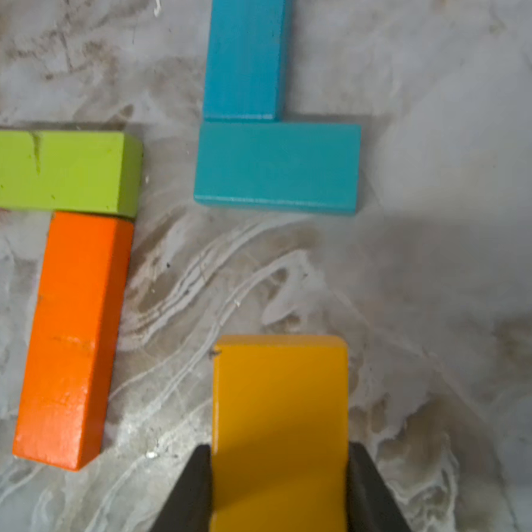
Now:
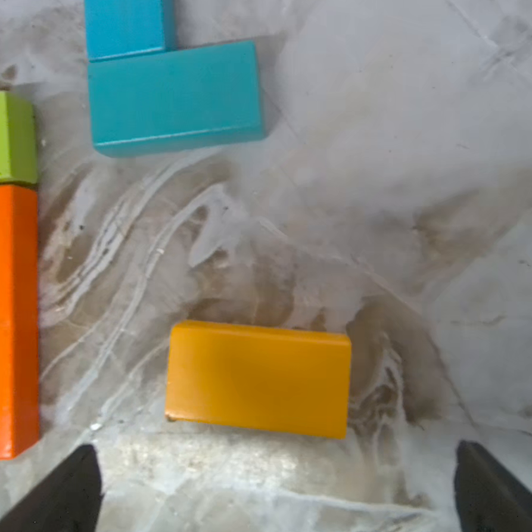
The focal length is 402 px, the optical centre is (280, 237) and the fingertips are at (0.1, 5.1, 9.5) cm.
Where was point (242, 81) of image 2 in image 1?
[342, 163]
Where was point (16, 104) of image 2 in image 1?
[131, 145]
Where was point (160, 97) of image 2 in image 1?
[263, 164]
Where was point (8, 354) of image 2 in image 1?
[88, 374]
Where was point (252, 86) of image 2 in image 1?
[352, 169]
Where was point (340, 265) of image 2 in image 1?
[410, 355]
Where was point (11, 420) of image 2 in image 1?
[80, 435]
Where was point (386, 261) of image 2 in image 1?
[459, 361]
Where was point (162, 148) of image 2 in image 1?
[255, 208]
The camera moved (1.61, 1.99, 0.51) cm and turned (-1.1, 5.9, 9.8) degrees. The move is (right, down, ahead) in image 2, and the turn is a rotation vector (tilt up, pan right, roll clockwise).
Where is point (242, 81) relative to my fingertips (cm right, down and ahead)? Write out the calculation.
Match in image 1: (342, 163)
Lens distortion: small, but non-square pixels can throw off triangulation
Depth by eye ≈ 13.6 cm
Right of the camera ≈ -1.3 cm
Down from the camera ≈ -4.9 cm
Offset = (right, down, depth) − fingertips = (-1.3, -4.9, 13.6) − (0.1, 5.1, 9.5) = (-1.4, -10.0, 4.1) cm
Between the fingers? no
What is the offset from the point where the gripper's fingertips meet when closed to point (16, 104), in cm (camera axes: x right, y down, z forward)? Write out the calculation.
Match in image 1: (131, 145)
Lens distortion: small
Without the rotation = (131, 145) rotated by (1.1, -5.9, -9.8) degrees = (66, 164)
Disparity in y = 164 − 104 = 60 px
Pixels from centre = 164 − 237 = -73 px
Depth = (focal length × move down − pixels from centre × move ahead) ÷ disparity = (402 × 1.99 − (-73) × 0.51) ÷ 60 = (799.98 − (-37.23)) ÷ 60 = 837.21 ÷ 60 = 14.0 cm
Right of the camera ≈ -9.2 cm
Down from the camera ≈ -4.3 cm
Offset = (right, down, depth) − fingertips = (-9.2, -4.3, 14.0) − (0.1, 5.1, 9.5) = (-9.3, -9.4, 4.5) cm
Between the fingers? no
